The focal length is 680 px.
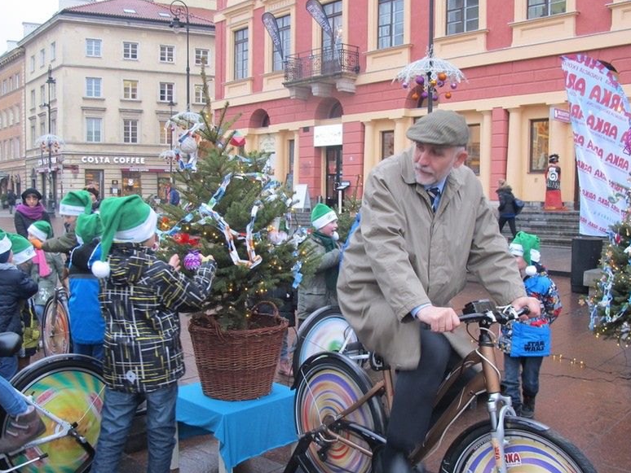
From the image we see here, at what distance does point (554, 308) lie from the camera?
5.16 m

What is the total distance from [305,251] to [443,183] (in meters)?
1.65

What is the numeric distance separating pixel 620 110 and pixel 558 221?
1060 cm

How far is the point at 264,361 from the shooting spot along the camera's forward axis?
408cm

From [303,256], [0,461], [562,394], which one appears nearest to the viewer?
[0,461]

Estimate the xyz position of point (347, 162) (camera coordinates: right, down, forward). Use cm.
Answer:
(131, -302, 2768)

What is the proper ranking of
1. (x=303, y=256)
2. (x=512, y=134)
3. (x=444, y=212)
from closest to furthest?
(x=444, y=212), (x=303, y=256), (x=512, y=134)

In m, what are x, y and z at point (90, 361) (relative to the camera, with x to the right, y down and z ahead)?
(-1.31, 0.73, 3.95)

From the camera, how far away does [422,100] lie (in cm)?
2489

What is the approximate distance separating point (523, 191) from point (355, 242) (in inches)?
790

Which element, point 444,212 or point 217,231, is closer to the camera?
point 444,212

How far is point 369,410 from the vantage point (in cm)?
345

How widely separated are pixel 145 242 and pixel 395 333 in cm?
138

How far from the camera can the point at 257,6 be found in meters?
31.8

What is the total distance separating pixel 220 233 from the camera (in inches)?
165

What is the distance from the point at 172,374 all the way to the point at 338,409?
93cm

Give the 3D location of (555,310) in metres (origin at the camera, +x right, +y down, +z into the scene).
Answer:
(1.83, 0.56, 5.15)

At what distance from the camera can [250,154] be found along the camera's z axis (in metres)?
4.43

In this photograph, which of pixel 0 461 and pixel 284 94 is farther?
pixel 284 94

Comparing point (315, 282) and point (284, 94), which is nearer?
point (315, 282)

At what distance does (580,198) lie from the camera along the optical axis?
29.5ft

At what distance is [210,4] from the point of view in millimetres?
62233

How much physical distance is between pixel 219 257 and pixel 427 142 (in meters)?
1.74
